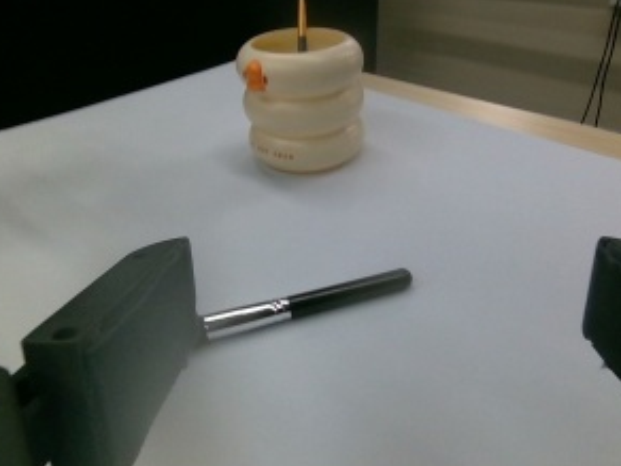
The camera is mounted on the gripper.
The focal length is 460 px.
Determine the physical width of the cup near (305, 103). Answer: 96 millimeters
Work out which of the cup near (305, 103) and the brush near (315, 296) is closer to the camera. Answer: the brush
